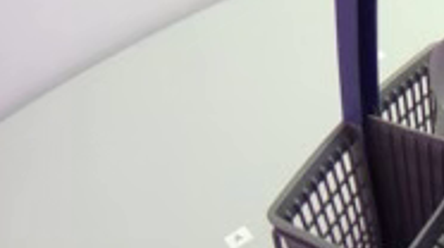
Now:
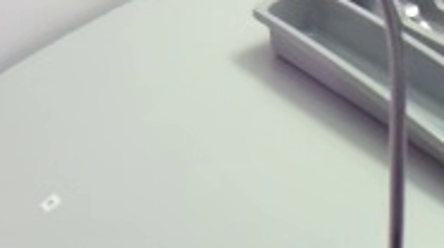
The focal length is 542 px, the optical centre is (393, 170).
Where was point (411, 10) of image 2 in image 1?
out of view
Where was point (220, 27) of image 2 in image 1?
out of view
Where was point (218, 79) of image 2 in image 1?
out of view
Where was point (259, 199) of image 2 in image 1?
out of view
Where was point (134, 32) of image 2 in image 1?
out of view
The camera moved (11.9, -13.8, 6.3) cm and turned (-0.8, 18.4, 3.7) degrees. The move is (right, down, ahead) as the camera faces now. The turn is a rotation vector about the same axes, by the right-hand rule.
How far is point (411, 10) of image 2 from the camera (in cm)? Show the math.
Same point in image 1: out of view, so can't triangulate
Depth ≈ 64.3 cm
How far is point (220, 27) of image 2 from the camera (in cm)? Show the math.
Same point in image 1: out of view, so can't triangulate
Depth ≈ 62.6 cm
